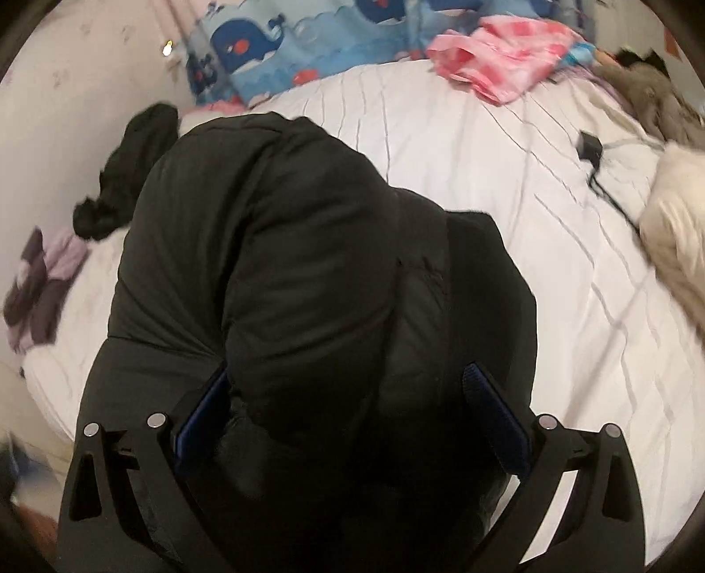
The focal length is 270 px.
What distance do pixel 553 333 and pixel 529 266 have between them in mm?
71

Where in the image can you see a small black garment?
(127, 171)

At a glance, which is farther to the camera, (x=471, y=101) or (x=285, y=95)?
(x=285, y=95)

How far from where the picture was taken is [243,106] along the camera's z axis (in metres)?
0.873

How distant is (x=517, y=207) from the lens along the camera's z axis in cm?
26.1

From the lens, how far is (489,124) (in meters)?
0.382

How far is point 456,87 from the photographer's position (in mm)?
498

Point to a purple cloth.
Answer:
(38, 286)

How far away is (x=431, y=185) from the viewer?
32.1cm

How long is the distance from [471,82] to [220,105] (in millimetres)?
945

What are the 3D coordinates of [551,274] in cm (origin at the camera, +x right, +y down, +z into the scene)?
(18.7, -1.1, 20.6)

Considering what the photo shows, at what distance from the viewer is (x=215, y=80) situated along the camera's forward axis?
2.619ft

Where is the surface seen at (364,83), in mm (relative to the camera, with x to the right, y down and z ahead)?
(35, -592, 635)

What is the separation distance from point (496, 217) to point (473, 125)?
0.255 meters

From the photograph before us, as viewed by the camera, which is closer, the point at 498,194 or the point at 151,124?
the point at 498,194

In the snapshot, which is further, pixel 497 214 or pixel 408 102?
pixel 408 102

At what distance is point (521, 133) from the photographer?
0.343 meters

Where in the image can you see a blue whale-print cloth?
[281,43]

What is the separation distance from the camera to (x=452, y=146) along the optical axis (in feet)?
1.198

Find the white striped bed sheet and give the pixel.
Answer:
[507,184]

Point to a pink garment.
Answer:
(503, 56)

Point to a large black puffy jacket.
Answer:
[299, 273]

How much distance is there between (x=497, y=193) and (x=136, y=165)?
0.932 meters
